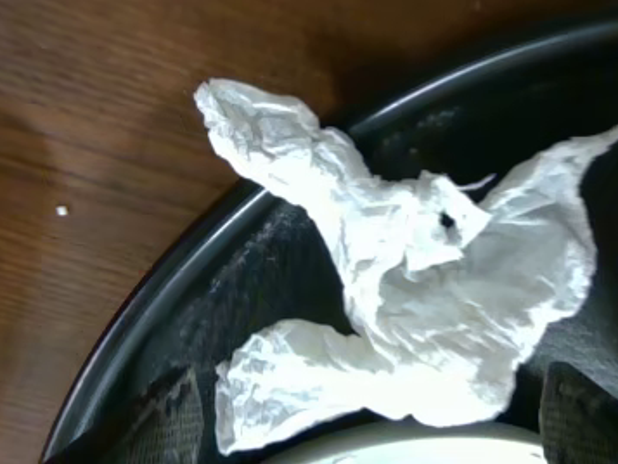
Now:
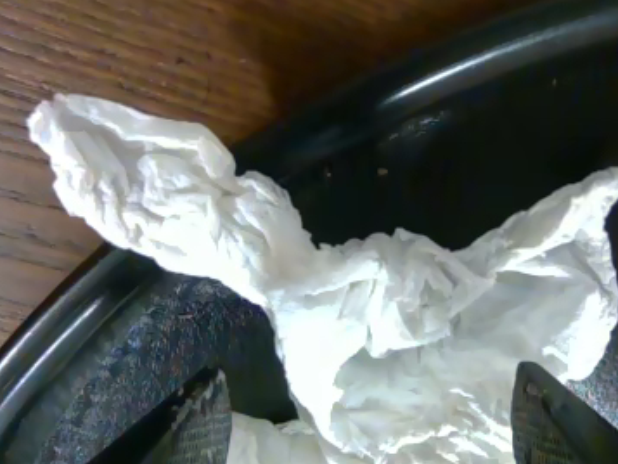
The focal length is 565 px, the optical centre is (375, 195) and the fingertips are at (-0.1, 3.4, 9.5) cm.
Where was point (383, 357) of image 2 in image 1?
[415, 281]
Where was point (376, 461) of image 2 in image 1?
[410, 347]
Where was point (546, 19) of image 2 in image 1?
[521, 39]
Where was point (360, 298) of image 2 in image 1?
[400, 220]
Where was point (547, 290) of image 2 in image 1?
[536, 240]
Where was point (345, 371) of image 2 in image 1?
[386, 288]
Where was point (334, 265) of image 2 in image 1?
[384, 188]
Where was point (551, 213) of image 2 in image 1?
[529, 165]
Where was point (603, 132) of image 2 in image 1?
[571, 125]
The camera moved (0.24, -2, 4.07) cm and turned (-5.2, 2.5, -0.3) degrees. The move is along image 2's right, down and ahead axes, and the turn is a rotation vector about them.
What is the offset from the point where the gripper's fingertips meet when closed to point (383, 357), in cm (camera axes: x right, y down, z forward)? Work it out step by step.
In image 1: (415, 281)
Lens distortion: small
With the camera's turn undone = (415, 281) rotated by (5.2, -2.5, 0.3) degrees = (390, 229)
Parallax in y = 229 - 357 = -128 px
Pixels from centre = 229 - 195 = 34 px
Depth = (focal length · move down - pixels from centre · move ahead) / parallax = (565 · (-2) - 34 · 4.07) / (-128) = (-1130 - 138.38) / (-128) = -1268.38 / (-128) = 9.9 cm
Right of the camera = (x - centre x) · depth / focal length = (383 - 375) · 9.9 / 565 = 0.1 cm
Down from the camera = (y - centre y) · depth / focal length = (357 - 195) · 9.9 / 565 = 2.8 cm
From the fingertips = (right, down, depth) - fingertips = (0.1, 2.8, 9.9) - (-0.1, 3.4, 9.5) = (0.2, -0.6, 0.4) cm
Between the fingers? maybe
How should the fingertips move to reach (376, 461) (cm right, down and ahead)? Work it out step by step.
In image 1: (410, 347)
Lens distortion: small
With the camera's turn undone = (410, 347) rotated by (5.2, -2.5, 0.3) degrees = (384, 293)
Parallax in y = 293 - 461 = -168 px
Pixels from centre = 293 - 195 = 98 px
Depth = (focal length · move down - pixels from centre · move ahead) / parallax = (565 · (-2) - 98 · 4.07) / (-168) = (-1130 - 398.86) / (-168) = -1528.86 / (-168) = 9.1 cm
Right of the camera = (x - centre x) · depth / focal length = (376 - 375) · 9.1 / 565 = 0.0 cm
Down from the camera = (y - centre y) · depth / focal length = (461 - 195) · 9.1 / 565 = 4.3 cm
From the fingertips = (right, down, depth) - fingertips = (0.0, 4.3, 9.1) - (-0.1, 3.4, 9.5) = (0.1, 0.9, -0.4) cm
Between the fingers? yes
